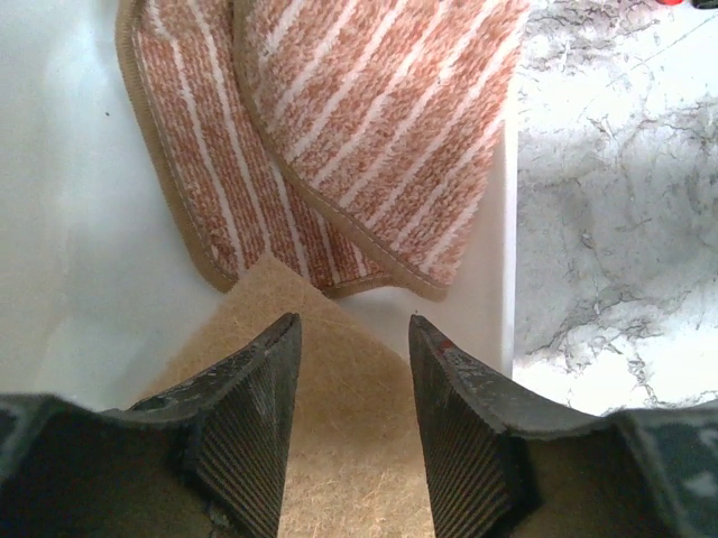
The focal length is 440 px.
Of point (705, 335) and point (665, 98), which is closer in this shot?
point (665, 98)

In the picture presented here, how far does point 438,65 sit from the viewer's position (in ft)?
0.452

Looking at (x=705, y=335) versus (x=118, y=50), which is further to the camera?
(x=705, y=335)

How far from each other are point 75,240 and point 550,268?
0.229 m

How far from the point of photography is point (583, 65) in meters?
0.251

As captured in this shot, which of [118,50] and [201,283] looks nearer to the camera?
[118,50]

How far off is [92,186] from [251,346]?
0.095 meters

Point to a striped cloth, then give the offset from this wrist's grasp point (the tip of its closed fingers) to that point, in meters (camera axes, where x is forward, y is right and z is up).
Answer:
(370, 123), offset (-0.006, 0.010, 0.066)

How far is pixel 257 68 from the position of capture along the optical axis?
143mm

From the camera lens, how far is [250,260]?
173 millimetres

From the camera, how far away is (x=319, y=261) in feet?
0.614

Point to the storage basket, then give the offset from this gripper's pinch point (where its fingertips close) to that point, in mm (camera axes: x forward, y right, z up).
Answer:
[67,202], offset (3, -96, 42)

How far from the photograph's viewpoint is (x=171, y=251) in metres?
0.167

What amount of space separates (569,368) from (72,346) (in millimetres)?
254

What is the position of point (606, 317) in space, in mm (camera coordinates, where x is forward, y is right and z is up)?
(270, 153, -29)

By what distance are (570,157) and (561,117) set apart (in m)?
0.023

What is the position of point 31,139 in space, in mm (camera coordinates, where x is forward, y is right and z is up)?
(149, -112, 45)

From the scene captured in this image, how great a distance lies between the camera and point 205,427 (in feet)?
0.208

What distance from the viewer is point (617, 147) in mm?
265

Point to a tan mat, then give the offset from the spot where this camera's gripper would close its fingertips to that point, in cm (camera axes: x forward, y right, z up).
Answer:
(337, 448), offset (0.8, -0.2, -4.6)
